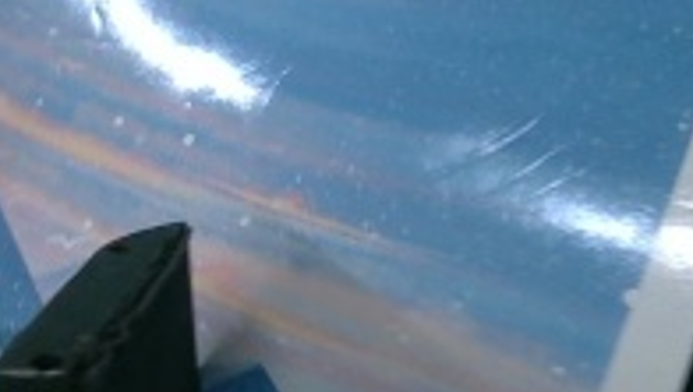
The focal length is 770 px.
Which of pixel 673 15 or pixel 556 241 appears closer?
pixel 556 241

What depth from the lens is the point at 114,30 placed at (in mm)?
147

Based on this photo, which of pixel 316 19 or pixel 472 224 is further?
pixel 316 19

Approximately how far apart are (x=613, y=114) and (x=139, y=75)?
0.275 ft

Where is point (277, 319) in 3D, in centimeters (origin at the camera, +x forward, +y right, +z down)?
(11.6, -1.0, 1.9)

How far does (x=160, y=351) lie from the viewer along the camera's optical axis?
83 mm

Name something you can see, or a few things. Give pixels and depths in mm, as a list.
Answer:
- cover (330, 68): 133 mm

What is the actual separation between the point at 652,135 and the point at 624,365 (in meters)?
0.035

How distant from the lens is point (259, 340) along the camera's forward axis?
0.366 feet

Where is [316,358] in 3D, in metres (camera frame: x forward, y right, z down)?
(0.115, -0.004, 0.024)

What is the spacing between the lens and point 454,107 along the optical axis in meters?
0.107

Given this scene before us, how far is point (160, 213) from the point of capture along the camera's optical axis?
12.4 cm

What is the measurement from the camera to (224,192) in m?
0.129

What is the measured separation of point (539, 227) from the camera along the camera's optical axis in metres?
0.099

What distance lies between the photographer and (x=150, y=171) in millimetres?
134

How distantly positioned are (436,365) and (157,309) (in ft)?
0.146

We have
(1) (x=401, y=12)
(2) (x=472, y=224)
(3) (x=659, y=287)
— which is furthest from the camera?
(1) (x=401, y=12)
